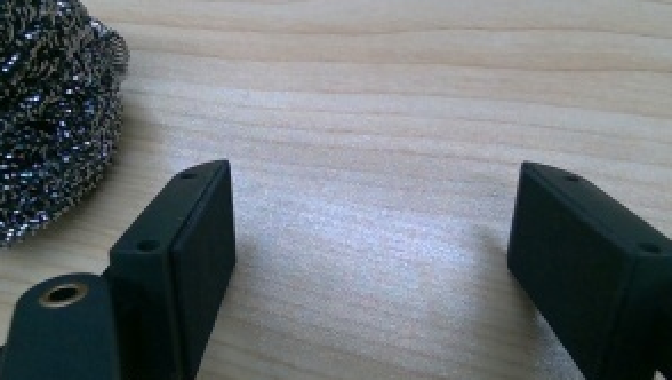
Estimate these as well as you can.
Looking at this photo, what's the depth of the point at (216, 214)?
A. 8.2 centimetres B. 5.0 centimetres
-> A.
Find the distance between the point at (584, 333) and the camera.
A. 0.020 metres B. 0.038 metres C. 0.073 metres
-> C.
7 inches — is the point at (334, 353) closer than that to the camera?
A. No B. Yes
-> B.
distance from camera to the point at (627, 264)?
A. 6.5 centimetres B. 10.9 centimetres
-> A.
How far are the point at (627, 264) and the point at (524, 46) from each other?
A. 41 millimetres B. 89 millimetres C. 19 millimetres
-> B.
